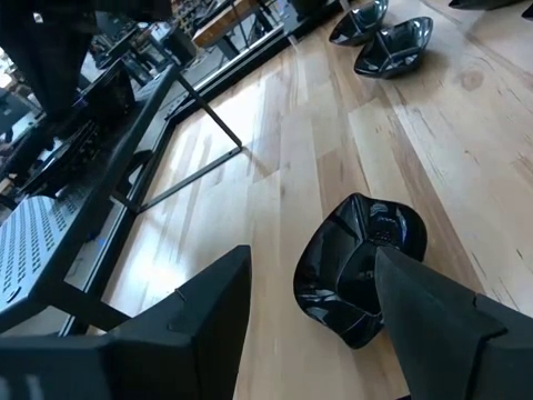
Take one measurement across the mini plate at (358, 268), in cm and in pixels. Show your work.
Real size ≈ 8.8 cm
Edges: (322, 323), (394, 202)
Size in the image = √((394 - 322)² + (323 - 202)²) = 141 px
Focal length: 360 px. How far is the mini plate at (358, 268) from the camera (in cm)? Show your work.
Depth = focal length · real size / size in the image = 360 · 8.8 / 141 = 22.5 cm
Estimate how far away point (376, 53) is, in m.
0.407
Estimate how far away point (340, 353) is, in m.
0.213
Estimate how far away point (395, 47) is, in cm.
39.8
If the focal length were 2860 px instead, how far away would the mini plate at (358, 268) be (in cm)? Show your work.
Depth = focal length · real size / size in the image = 2860 · 8.8 / 141 = 178.5 cm
